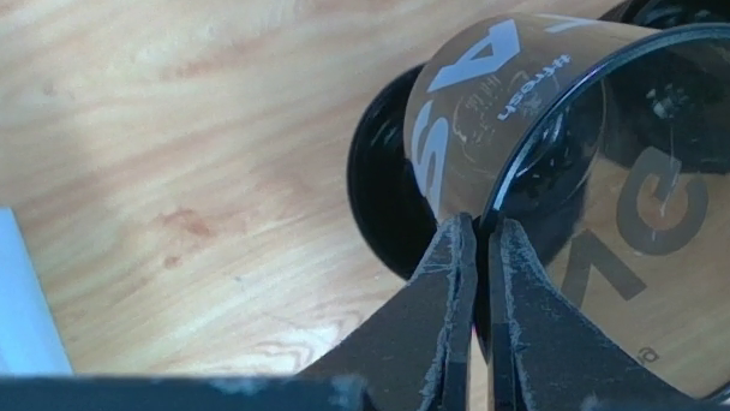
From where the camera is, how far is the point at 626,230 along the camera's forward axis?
19.5 centimetres

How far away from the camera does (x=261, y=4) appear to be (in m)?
0.413

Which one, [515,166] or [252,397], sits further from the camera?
[515,166]

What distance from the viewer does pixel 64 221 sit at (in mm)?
416

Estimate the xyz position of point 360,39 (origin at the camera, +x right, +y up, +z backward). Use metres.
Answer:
(-0.001, 0.088, -0.411)

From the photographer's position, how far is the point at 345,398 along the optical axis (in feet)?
0.113

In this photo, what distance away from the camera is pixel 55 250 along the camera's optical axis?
41.6cm

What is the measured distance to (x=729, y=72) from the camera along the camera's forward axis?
166mm

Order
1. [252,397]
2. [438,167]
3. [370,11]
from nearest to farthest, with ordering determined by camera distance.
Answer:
[252,397] < [438,167] < [370,11]

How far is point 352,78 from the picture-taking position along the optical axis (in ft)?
1.349

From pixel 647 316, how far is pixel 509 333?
10.4 centimetres

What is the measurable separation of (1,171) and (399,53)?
8.11 inches

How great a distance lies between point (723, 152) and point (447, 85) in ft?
0.229

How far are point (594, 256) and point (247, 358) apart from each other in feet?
0.826

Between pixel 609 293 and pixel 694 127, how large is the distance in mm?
46

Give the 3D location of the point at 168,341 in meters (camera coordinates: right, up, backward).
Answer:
(-0.095, -0.067, -0.413)

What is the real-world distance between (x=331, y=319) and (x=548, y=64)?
0.903 ft

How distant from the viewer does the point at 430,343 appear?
0.283 feet

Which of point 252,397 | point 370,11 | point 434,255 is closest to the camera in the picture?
point 252,397

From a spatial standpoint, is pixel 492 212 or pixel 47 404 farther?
pixel 492 212

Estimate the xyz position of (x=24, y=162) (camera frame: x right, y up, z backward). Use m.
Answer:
(-0.167, 0.023, -0.417)

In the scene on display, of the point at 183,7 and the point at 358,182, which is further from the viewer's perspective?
the point at 183,7

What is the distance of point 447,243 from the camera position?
0.125 m
